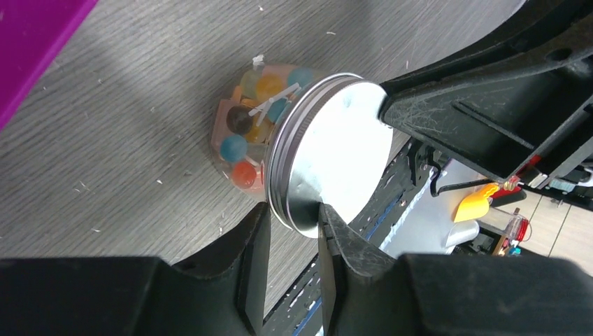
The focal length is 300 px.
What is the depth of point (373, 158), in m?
0.16
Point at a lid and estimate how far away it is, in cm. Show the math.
Location: (328, 152)
Edges: (291, 226), (364, 81)
Apparent span = sqrt((364 - 291)^2 + (226 - 81)^2) = 162 px
Real span: about 7.1 cm
Distance from the camera = focal length * real span / apparent span = 300 * 7.1 / 162 = 13.1 cm
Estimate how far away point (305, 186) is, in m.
0.13
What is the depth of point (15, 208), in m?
0.11
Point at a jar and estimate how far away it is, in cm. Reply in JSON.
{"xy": [301, 143], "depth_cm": 11.9}
